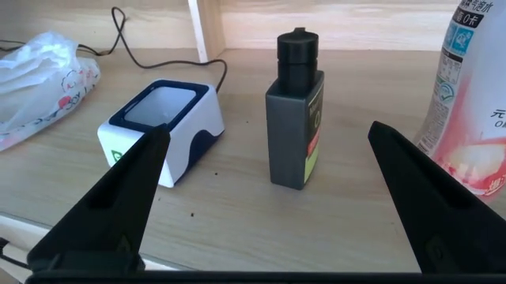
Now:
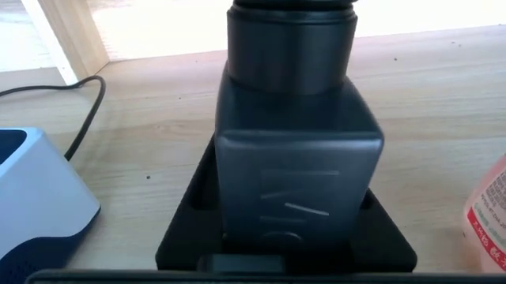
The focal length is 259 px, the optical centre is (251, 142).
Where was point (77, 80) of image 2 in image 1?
[208, 60]
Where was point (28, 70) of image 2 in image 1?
[175, 49]
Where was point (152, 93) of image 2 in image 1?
[252, 75]
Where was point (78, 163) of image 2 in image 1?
hidden
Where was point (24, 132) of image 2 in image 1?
[207, 86]
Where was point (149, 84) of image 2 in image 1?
[251, 68]
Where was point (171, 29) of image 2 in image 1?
[272, 30]
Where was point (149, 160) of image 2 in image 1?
[247, 114]
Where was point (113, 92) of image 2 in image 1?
[228, 71]
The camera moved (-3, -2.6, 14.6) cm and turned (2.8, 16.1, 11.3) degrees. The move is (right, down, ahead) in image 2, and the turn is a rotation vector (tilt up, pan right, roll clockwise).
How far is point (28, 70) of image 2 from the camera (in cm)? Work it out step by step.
In image 1: (175, 49)
Lens distortion: small
With the camera's turn undone = (175, 49) rotated by (-2.8, -16.1, -11.3) degrees = (70, 77)
Parallax in x = 70 - 28 = 42 px
Pixels from centre = 70 - 251 = -181 px
Depth = (focal length · move right - pixels from centre · move ahead) / parallax = (259 · (-3) - (-181) · 14.6) / 42 = (-777 - (-2642.6)) / 42 = 1865.6 / 42 = 44.4 cm
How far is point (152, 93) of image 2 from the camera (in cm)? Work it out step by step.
In image 1: (252, 75)
Lens distortion: small
With the camera's turn undone = (252, 75) rotated by (-2.8, -16.1, -11.3) degrees = (166, 94)
Parallax in x = 166 - 152 = 14 px
Pixels from centre = 166 - 251 = -85 px
Depth = (focal length · move right - pixels from centre · move ahead) / parallax = (259 · (-3) - (-85) · 14.6) / 14 = (-777 - (-1241)) / 14 = 464 / 14 = 33.1 cm
